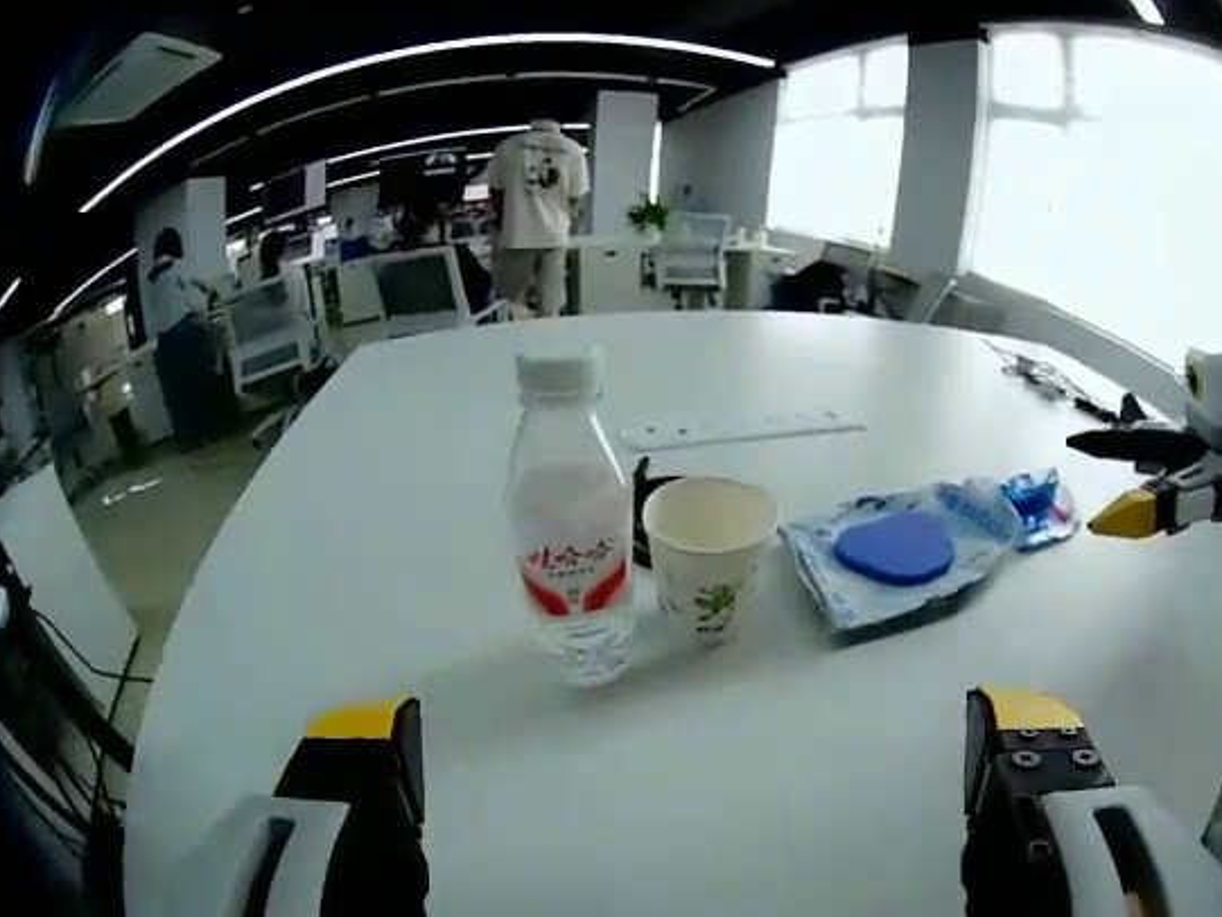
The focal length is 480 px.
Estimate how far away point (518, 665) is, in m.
0.25
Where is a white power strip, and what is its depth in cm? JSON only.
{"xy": [649, 437], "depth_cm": 48.8}
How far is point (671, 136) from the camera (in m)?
5.19
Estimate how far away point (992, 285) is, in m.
2.02
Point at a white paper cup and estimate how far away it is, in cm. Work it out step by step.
Position in the image: (710, 527)
Edges: (648, 535), (755, 573)
Size in pixels = sqrt((755 - 648)^2 + (573 - 535)^2) = 114 px
Physical size: about 5.8 cm
Distance = focal length * physical size / size in pixels = 480 * 5.8 / 114 = 24.4 cm
